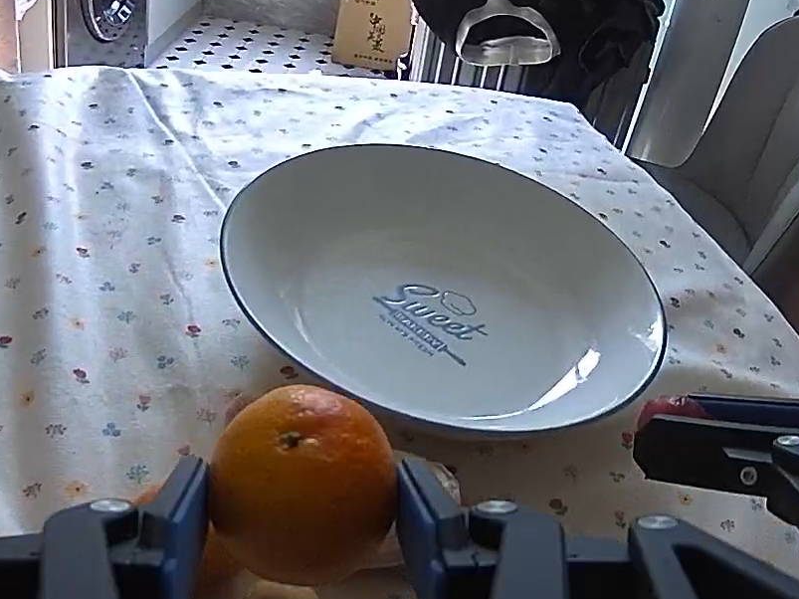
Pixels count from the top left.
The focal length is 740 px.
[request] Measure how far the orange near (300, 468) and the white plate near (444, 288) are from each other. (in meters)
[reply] Around 0.249 meters.
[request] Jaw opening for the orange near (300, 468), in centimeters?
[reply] Approximately 3.4 centimeters.
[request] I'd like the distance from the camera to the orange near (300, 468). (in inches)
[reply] About 5.1 inches from the camera.
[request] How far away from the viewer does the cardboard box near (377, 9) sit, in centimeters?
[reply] Depth: 237.5 centimeters.
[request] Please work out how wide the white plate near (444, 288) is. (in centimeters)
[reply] roughly 20.3 centimeters
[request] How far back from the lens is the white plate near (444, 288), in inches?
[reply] About 14.4 inches from the camera.
